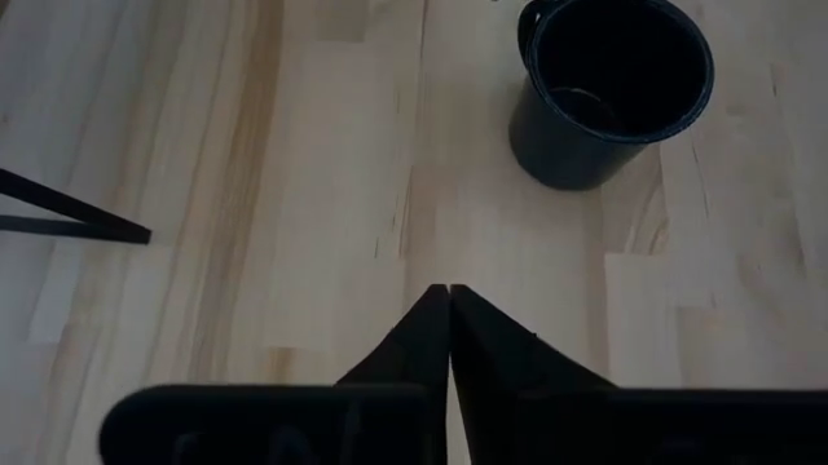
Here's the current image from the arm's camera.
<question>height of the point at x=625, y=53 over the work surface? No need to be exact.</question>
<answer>approx. 6 cm</answer>
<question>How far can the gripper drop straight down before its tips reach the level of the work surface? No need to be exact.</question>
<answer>approx. 18 cm</answer>
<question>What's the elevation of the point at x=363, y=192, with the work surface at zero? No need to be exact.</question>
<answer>approx. 0 cm</answer>
